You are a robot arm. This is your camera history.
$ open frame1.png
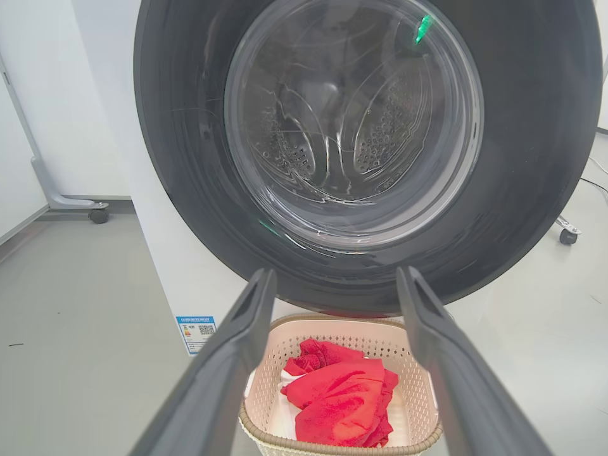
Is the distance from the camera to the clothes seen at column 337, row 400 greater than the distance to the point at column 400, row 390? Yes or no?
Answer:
No.
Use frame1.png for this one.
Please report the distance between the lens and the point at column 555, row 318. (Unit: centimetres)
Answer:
78.6
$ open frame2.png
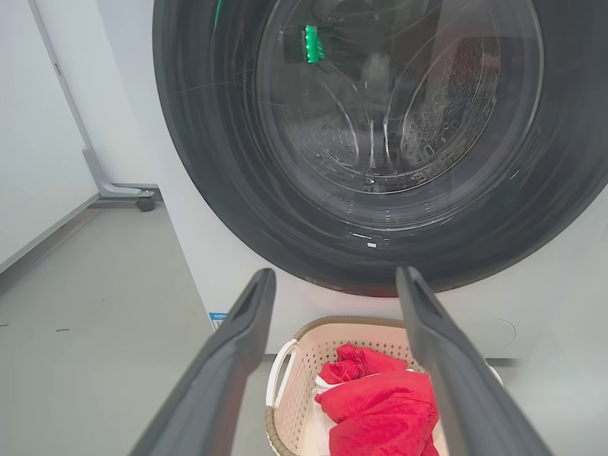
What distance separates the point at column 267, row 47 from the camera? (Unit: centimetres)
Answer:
31.7
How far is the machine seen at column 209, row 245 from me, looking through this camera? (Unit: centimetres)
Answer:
44.6
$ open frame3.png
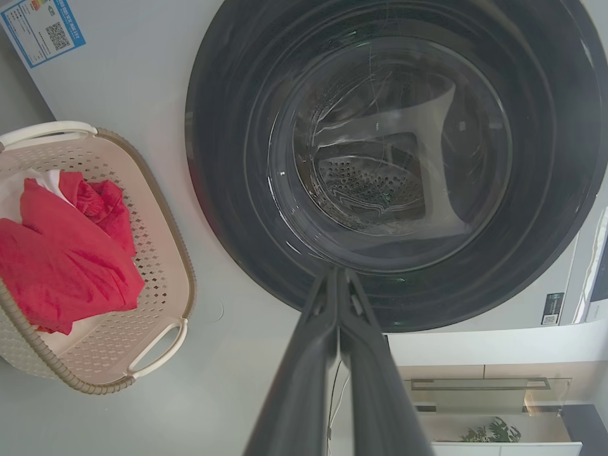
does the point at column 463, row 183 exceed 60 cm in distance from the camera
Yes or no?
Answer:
No.
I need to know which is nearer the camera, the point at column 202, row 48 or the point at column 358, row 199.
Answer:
point at column 202, row 48
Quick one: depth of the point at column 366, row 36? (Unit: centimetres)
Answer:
31.4
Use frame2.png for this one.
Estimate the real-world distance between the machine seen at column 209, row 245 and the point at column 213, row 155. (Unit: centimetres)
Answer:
14.0
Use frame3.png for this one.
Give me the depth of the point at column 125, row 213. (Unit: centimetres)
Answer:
43.4
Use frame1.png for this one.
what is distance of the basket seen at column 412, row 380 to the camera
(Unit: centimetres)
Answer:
42.0
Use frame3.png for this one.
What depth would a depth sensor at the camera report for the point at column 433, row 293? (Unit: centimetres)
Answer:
41.6
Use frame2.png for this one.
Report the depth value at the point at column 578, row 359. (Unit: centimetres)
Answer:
57.3
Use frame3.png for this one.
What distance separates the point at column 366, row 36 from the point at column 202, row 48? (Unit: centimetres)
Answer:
17.0
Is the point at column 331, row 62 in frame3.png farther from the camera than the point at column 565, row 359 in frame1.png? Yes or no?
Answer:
No.
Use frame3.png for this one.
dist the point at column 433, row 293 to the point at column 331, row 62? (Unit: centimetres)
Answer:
32.1
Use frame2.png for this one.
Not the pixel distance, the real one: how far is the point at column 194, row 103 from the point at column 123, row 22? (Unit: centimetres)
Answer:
9.9
